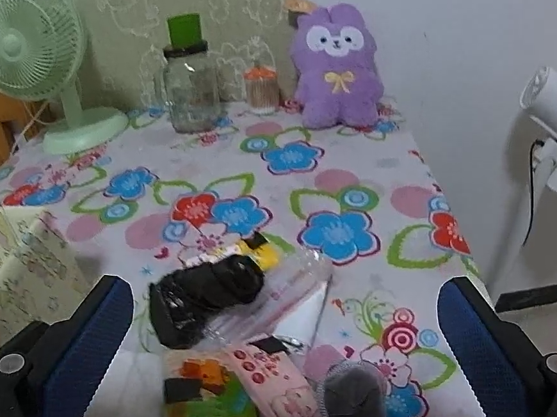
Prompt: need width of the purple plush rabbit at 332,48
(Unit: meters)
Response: 0.122 m

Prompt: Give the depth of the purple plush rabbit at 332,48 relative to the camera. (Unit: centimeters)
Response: 58.9 cm

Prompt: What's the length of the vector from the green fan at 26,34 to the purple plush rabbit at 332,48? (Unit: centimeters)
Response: 46.8 cm

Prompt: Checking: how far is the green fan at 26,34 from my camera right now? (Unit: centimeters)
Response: 45.8 cm

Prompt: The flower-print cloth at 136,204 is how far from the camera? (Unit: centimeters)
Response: 45.3 cm

